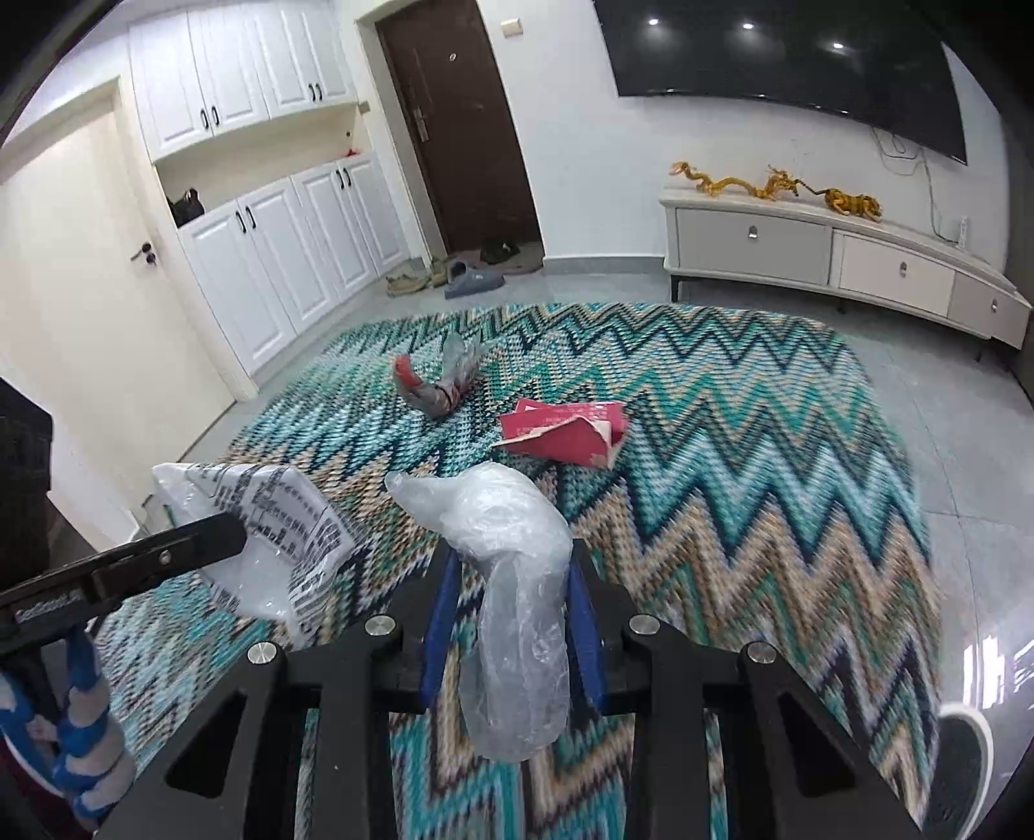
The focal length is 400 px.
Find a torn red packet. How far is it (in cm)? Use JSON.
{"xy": [572, 433], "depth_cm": 20.2}
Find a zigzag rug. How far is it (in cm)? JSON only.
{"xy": [755, 506], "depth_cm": 17.3}
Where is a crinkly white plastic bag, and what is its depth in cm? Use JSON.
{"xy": [490, 512], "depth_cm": 10.7}
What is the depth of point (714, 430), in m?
0.22
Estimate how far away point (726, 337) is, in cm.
28.3
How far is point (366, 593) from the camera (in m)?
0.19
